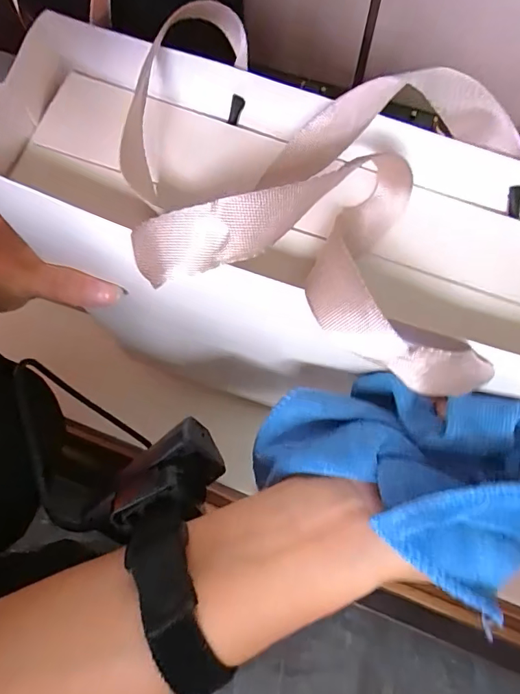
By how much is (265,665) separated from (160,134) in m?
0.56

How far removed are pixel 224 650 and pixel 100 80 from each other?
9.77 inches

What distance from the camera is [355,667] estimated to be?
0.53 metres

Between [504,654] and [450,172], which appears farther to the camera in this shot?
[504,654]

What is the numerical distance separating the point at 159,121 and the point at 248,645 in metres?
0.23

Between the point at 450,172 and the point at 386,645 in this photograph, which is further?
the point at 386,645

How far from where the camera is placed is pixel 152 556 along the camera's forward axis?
0.19 metres

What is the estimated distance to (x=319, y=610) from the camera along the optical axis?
185 millimetres

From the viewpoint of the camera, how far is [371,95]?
0.17 metres

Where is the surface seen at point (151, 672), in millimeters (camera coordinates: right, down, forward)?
(-41, 124, 180)

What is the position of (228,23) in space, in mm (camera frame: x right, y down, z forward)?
(-12, -132, 177)

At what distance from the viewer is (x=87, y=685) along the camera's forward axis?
17.6cm

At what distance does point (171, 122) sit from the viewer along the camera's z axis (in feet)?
0.67

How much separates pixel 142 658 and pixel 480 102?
25.6 centimetres

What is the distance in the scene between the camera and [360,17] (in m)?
0.59

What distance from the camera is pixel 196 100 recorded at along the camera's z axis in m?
0.20

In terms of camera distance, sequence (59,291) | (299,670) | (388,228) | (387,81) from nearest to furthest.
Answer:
1. (387,81)
2. (388,228)
3. (59,291)
4. (299,670)

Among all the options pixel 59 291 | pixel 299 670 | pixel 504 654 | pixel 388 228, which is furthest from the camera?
pixel 299 670

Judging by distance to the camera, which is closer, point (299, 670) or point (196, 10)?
point (196, 10)

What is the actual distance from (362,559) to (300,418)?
0.08 meters

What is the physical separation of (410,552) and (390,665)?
0.46m

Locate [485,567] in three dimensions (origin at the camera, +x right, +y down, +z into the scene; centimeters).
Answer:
(9.3, 9.0, 18.4)

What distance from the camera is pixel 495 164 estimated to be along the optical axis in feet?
0.60
